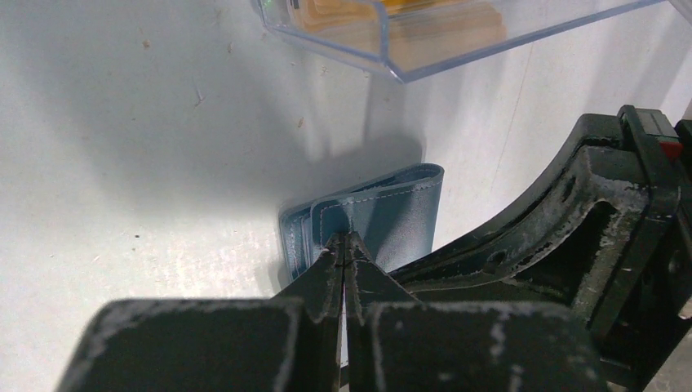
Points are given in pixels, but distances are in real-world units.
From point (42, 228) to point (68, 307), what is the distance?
0.030m

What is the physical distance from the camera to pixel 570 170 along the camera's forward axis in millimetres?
99

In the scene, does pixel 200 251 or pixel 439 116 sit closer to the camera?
pixel 200 251

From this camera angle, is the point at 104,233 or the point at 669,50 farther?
the point at 669,50

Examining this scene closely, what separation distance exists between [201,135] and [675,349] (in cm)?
14.0

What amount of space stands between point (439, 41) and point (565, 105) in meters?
0.133

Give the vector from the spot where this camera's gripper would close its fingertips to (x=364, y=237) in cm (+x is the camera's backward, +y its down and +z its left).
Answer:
(-1.1, -0.1, -0.9)

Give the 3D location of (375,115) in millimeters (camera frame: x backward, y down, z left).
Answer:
(-147, -34, -11)

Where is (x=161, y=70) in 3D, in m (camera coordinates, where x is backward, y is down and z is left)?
(-0.098, -0.035, 0.053)

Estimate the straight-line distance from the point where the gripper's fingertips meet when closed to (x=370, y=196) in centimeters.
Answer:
2.3

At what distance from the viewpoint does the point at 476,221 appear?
0.232 metres

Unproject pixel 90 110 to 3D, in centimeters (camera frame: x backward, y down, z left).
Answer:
(-9.3, -2.3, 6.9)

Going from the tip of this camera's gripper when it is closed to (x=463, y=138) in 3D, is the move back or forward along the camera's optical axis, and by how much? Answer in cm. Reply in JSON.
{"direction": "forward", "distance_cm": 3.6}

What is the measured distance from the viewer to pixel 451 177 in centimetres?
19.5

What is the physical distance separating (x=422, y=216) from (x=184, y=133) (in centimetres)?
11.4

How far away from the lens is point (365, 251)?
119 mm

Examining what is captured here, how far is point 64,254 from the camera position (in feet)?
0.343

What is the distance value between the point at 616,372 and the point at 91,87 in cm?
15.8

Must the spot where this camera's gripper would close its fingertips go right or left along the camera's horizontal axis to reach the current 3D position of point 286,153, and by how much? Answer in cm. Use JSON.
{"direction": "left", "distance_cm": 2.2}

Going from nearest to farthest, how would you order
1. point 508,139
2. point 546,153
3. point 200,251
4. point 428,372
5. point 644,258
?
point 428,372, point 644,258, point 200,251, point 508,139, point 546,153

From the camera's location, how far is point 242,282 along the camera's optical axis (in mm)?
147

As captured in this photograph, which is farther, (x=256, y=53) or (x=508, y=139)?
(x=508, y=139)

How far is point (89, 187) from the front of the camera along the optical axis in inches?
3.96

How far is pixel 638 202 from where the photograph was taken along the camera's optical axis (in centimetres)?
8.3

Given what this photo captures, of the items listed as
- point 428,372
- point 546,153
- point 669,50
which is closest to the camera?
point 428,372

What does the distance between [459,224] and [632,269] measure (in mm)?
135

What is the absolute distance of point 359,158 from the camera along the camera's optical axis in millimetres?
152
